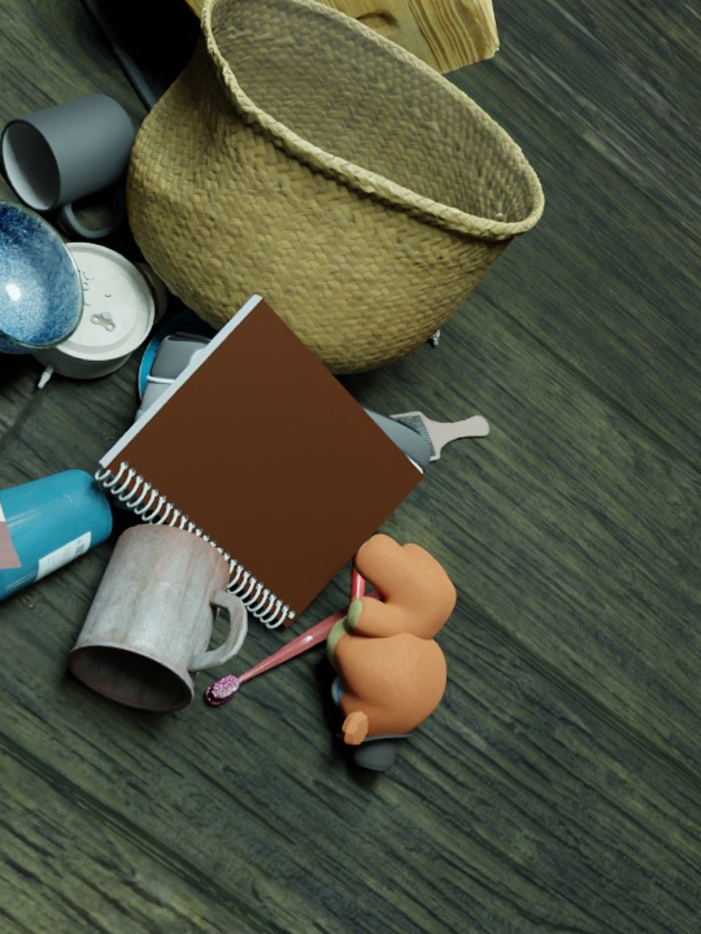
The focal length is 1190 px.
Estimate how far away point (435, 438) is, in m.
1.091
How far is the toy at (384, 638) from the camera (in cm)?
90.8
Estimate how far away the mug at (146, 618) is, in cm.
83.6
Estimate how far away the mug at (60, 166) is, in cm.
100.4
